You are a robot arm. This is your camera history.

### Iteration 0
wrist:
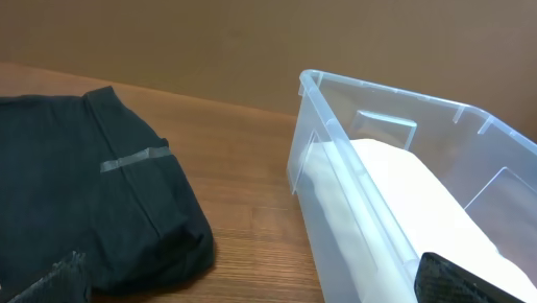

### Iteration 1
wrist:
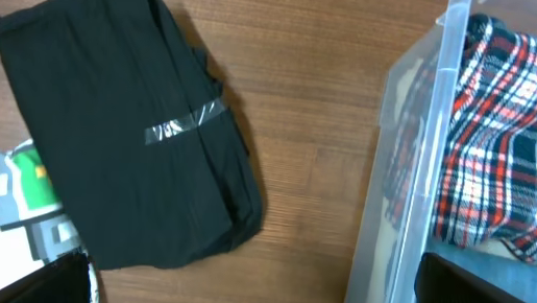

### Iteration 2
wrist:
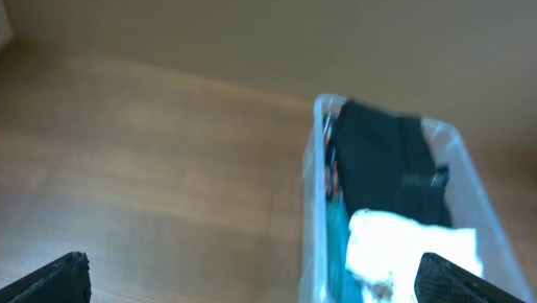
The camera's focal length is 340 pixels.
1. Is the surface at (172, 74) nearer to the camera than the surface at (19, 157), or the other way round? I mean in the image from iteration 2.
The surface at (19, 157)
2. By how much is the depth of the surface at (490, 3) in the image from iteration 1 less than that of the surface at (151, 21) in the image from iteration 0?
29.7 centimeters
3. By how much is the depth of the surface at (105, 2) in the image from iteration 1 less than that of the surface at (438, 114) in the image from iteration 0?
20.8 centimeters
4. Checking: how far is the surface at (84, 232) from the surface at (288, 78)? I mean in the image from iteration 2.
52.0 centimeters
